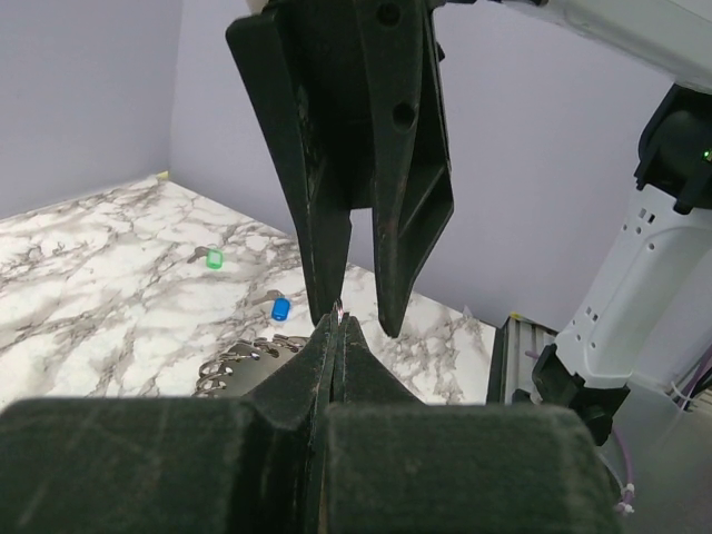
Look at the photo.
Which of the two, the spot at (491, 190) or the spot at (506, 518), is further from the camera? -> The spot at (491, 190)
please estimate depth for the spot at (486, 18) -> 62.0 centimetres
Is the distance from the camera to the spot at (684, 290) smaller than the distance from the camera to the spot at (679, 472)? -> No
Quick one: depth of the spot at (288, 168)? -> 17.1 centimetres
The spot at (409, 105) is how far from the camera? -> 15.4 centimetres
Now find how far the spot at (409, 105) is from the spot at (486, 18). -> 58.1 centimetres
